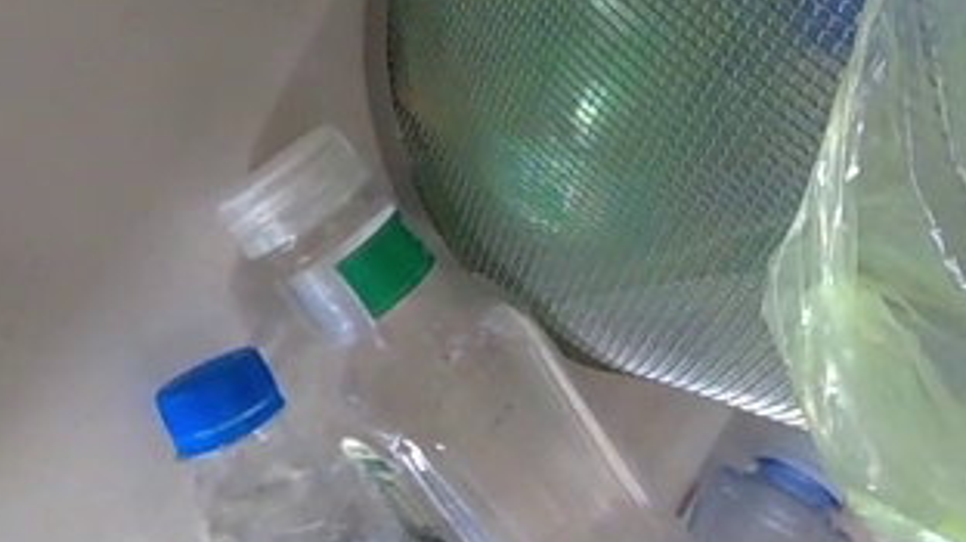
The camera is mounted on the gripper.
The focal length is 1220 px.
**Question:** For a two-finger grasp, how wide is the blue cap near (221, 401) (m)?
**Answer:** It's about 0.029 m across.

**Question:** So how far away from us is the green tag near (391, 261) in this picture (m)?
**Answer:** Close to 0.332 m.

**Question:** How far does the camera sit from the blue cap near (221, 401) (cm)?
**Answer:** I'd say 31.5 cm.

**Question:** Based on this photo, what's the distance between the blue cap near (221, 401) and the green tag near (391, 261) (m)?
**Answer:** Around 0.057 m.

